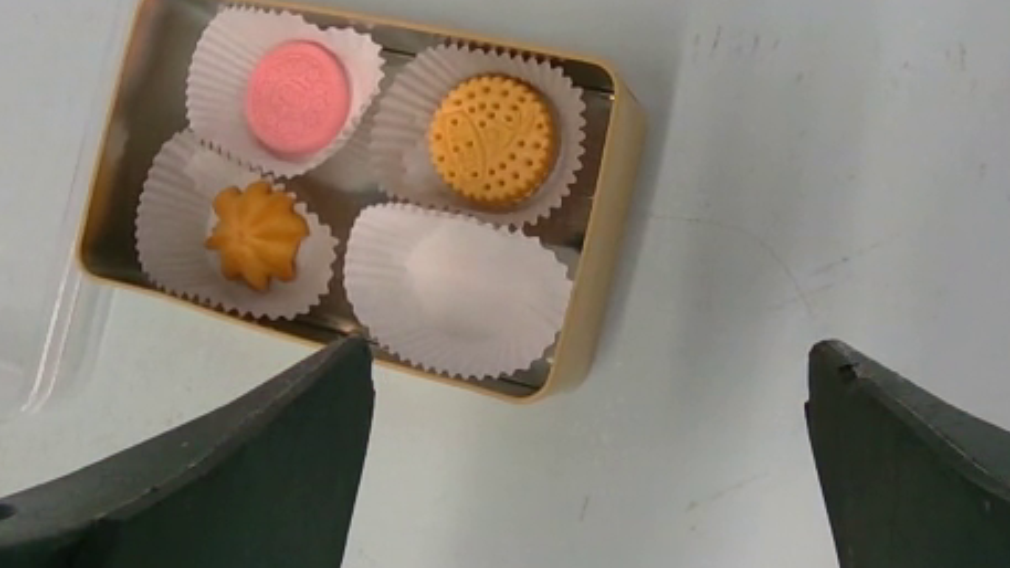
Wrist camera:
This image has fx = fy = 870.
To pick up the pink cookie at [288, 91], how wide is it across?
A) 6.6 cm
B) 9.6 cm
C) 3.2 cm
D) 4.6 cm
D
So how far is the pink cookie at [288, 91] from the gold box at [606, 233]?
A) 6.7 cm
B) 14.4 cm
B
